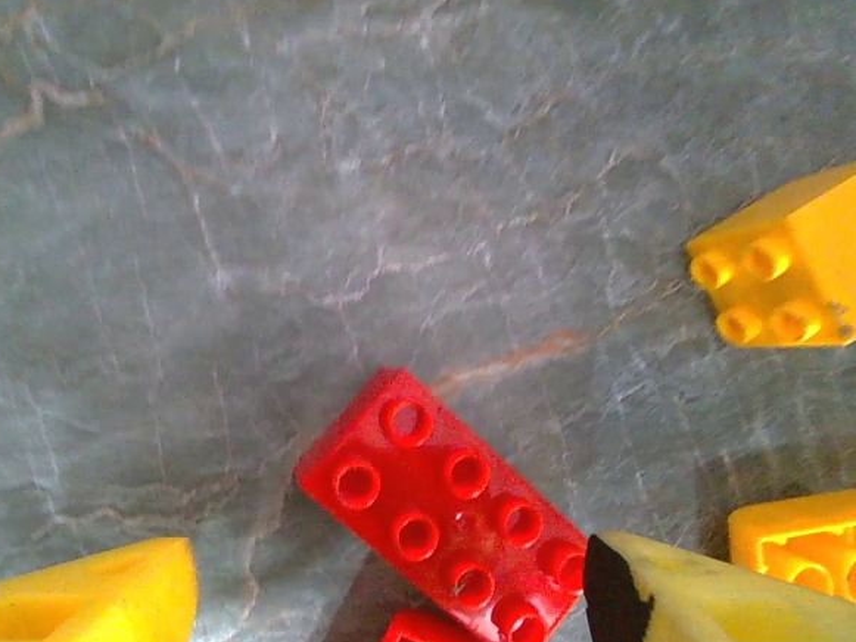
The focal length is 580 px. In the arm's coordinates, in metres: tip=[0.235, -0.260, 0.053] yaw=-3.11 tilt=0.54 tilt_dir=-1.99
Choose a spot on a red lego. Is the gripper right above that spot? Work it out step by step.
Red lego: pixel (400, 470)
Where the gripper would land: (358, 529)
Gap right in the picture: about 0.008 m
Gap up in the picture: about 0.012 m
Picture right, in the arm's axes = (cos(yaw), sin(yaw)) = (cos(-3.11), sin(-3.11)) = (-1.000, -0.032)
Picture up, in the arm's axes = (-sin(yaw), cos(yaw)) = (0.032, -1.000)
Move = gap right * picture right + gap up * picture up = 0.008 * (-1.000, -0.032) + 0.012 * (0.032, -1.000) = (-0.008, -0.012) m
Goal = tip + move = (0.235, -0.260) + (-0.008, -0.012) = (0.227, -0.272) m
Length of the move = sqrt((-0.008)^2 + (-0.012)^2) = 0.014 m
Lined up (within 0.02 m)? 0.014 < 0.02, so yes
